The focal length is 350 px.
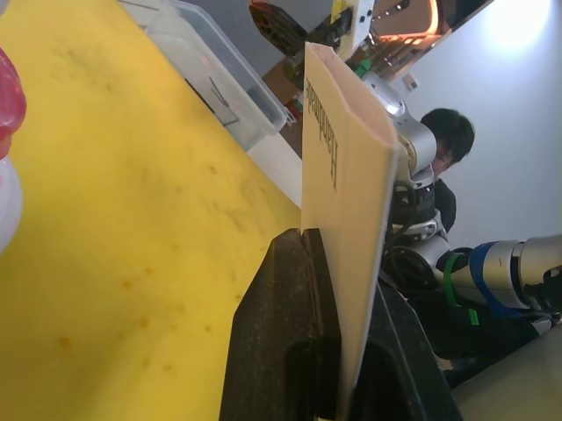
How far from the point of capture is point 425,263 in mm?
394

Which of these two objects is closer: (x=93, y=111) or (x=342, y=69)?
(x=342, y=69)

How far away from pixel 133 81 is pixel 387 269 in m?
0.345

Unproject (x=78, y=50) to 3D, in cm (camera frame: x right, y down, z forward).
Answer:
(-16.6, -13.4, 28.8)

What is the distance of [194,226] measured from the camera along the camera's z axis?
0.270 m

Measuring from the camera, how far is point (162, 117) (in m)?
0.329

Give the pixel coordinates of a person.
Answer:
[448, 141]

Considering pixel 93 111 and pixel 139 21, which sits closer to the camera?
pixel 93 111

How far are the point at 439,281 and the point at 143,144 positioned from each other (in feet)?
1.102

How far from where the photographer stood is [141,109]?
311mm

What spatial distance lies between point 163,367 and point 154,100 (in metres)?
0.253

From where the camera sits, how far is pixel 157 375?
0.580 ft

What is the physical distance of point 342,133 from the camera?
0.063 m

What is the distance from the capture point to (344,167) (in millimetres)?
62

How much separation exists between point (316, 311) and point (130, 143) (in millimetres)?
250

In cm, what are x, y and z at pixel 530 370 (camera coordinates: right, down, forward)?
(20.9, 13.2, 28.0)

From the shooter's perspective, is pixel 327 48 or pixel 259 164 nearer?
pixel 327 48

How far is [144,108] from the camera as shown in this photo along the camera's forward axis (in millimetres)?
314
